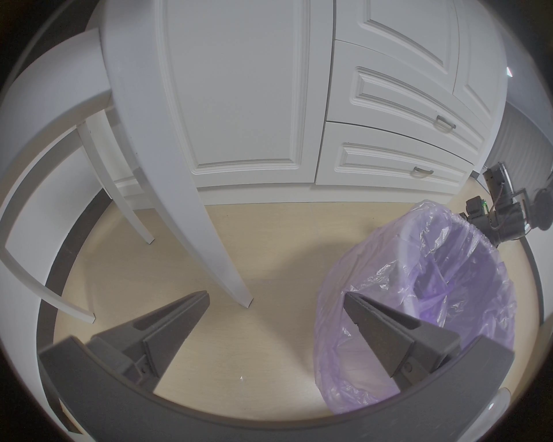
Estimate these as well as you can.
(1) What's the depth of point <242, 196> in this frame? I need it in centimeters.
Solution: 47.1 cm
(2) How far does point <346, 230> lie from the point of view of this shot? I need it in centimeters.
Solution: 42.1 cm
(3) What is the depth value of point <243, 264>? I need it in centimeters.
Solution: 35.3 cm
(4) Range to point <299, 227>? I need it in centimeters.
Solution: 43.0 cm
(5) If I'm looking through this camera, how far away is point <293, 127>? I need it in centimeters.
Solution: 30.7 cm
(6) So is point <176, 115> further from the camera than 49 cm, would you say? Yes or no?
Solution: no
(7) Tell me how far into the scene point <378, 107> sits, measured from the camera. I need it in centimeters.
Solution: 25.4 cm
